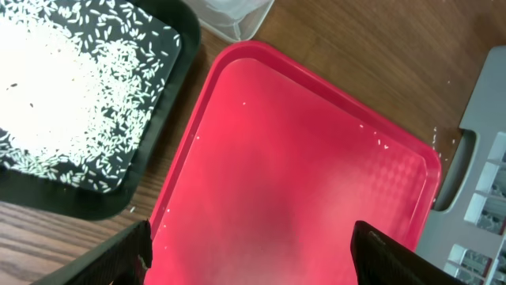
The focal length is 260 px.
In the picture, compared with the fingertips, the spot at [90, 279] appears lower.
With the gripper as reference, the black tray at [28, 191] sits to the left.
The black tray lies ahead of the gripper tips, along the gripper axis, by 8.7 centimetres.
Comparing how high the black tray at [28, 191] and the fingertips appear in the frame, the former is higher.
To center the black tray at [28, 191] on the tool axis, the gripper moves 17.1 centimetres to the left and 4.6 centimetres down.
